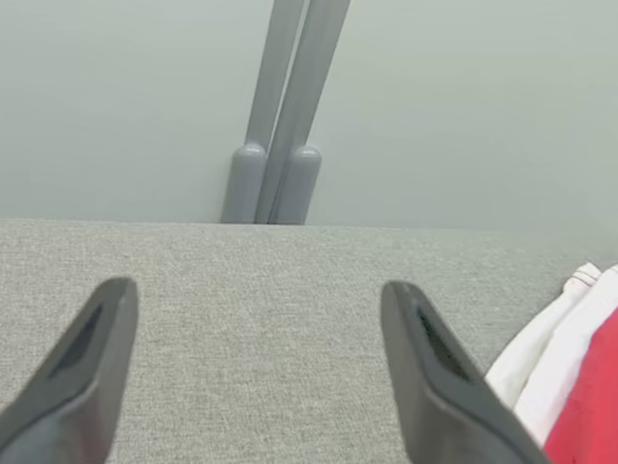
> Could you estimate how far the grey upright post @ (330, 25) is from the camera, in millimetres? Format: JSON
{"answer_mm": 635}
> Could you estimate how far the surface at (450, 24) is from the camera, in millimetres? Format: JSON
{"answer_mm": 670}
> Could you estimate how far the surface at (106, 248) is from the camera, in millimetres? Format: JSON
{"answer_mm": 342}
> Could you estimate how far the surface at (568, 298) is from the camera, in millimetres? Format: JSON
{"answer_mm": 397}
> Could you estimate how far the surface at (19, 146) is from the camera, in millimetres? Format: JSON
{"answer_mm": 612}
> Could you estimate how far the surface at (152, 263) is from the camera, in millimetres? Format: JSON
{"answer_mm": 340}
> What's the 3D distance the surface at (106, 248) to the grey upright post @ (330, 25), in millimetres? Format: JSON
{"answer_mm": 391}
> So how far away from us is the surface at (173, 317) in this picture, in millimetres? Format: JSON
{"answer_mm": 307}
